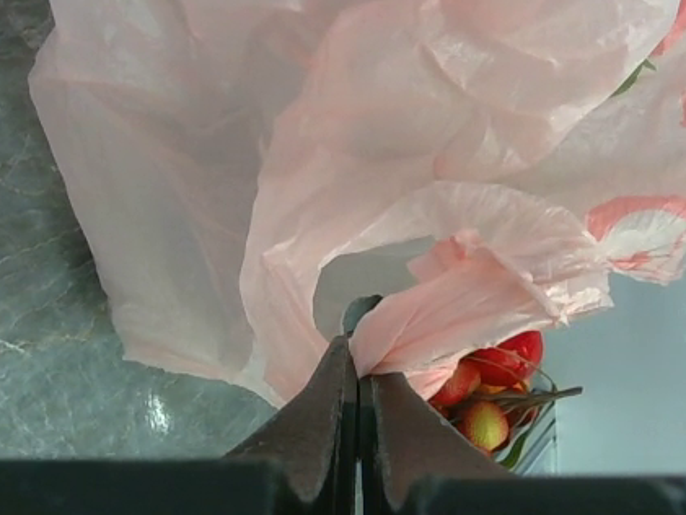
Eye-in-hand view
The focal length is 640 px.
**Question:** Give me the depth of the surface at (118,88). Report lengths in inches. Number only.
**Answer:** 10.1

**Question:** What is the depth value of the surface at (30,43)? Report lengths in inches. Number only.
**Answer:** 11.9

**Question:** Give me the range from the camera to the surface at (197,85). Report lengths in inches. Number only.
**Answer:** 9.6

